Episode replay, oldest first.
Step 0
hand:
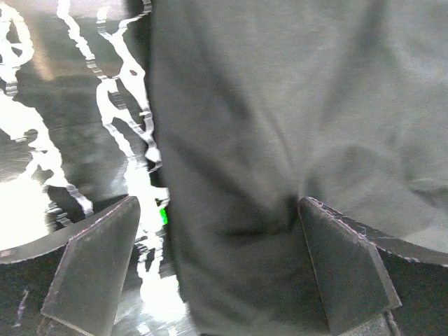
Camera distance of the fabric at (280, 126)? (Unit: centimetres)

15.8 centimeters from the camera.

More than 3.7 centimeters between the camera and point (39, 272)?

Yes.

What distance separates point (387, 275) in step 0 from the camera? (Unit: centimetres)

It's 7.5 centimeters away.

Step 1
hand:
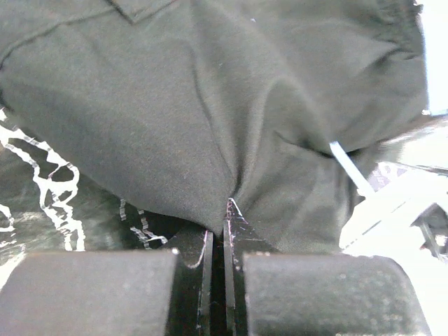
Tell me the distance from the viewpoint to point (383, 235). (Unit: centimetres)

That's 30.9 centimeters.

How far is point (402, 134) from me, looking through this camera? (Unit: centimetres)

Somewhere near 16.1 centimeters.

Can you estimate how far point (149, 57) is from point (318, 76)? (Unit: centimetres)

Roughly 18.3 centimeters.

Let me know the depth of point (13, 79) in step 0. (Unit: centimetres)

The depth is 13.1 centimeters.

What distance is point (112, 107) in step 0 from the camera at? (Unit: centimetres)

Point (112, 107) in step 0 sits about 14.9 centimeters away.

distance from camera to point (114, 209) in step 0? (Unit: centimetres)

I'd say 12.1 centimeters.

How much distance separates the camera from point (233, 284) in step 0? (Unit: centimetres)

Somewhere near 16.3 centimeters.

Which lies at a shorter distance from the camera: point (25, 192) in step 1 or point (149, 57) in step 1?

Going with point (25, 192) in step 1.

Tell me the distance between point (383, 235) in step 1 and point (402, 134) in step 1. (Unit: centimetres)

Around 19.2 centimeters.

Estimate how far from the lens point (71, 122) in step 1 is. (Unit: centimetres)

Maybe 18.3 centimeters.

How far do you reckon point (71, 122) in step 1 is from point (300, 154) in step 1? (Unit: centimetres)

Looks like 21.0 centimeters.

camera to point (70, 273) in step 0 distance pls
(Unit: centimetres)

Maybe 8.2 centimeters.

